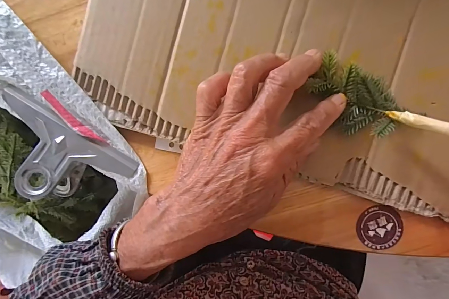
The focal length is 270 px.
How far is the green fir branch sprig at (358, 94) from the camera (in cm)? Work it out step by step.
Endpoints: (309, 77), (395, 126)
True span ≈ 7.1 cm
Span in the image = √((395 - 309)² + (126 - 77)²) = 99 px
Distance from the camera = focal length · true span / span in the image = 270 · 7.1 / 99 = 19.4 cm
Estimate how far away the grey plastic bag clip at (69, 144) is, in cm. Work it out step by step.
Endpoints: (16, 171), (138, 170)
True span ≈ 10.5 cm
Span in the image = √((138 - 16)² + (171 - 170)²) = 122 px
Distance from the camera = focal length · true span / span in the image = 270 · 10.5 / 122 = 23.2 cm
